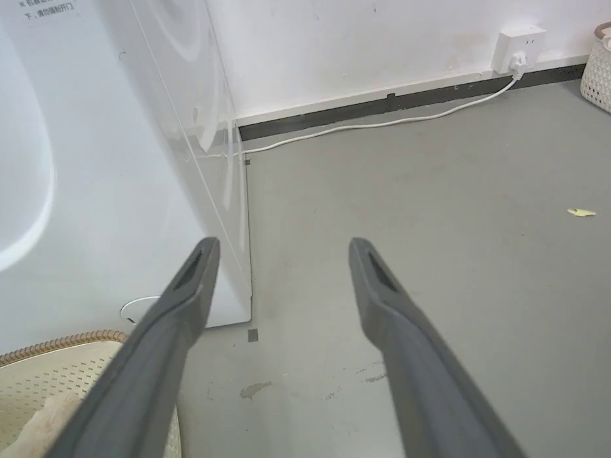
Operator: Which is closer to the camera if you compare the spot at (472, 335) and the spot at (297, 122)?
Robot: spot at (472, 335)
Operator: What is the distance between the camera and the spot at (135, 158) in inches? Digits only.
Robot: 9.6
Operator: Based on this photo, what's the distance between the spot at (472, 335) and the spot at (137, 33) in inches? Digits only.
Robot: 20.9
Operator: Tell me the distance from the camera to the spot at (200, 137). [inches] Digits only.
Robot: 14.0
